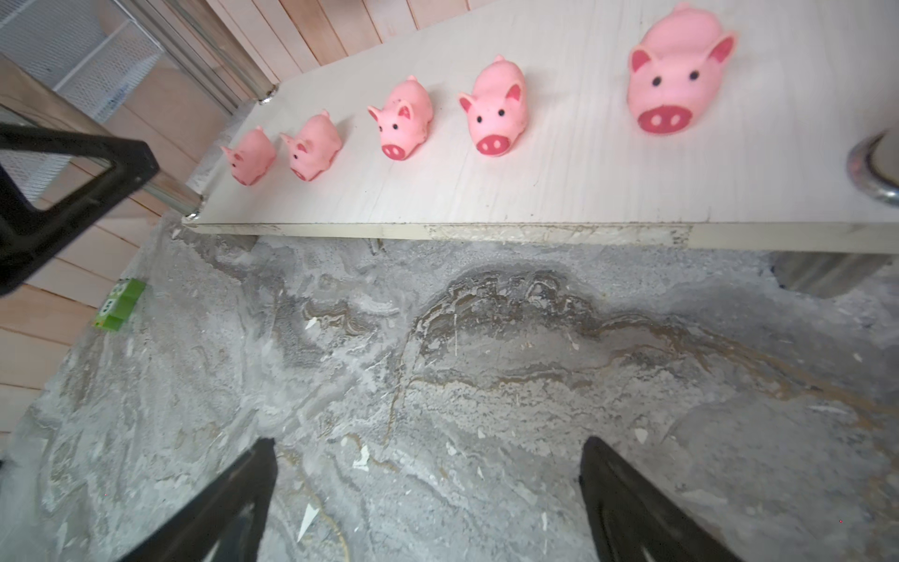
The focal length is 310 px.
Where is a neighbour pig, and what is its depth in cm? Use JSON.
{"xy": [404, 118], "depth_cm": 19.3}
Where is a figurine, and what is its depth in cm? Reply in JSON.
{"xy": [251, 158], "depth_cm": 28.7}
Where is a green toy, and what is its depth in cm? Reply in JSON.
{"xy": [120, 303], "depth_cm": 44.8}
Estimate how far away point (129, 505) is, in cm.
27.7
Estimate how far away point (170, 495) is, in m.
0.261
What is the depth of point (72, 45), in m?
0.456
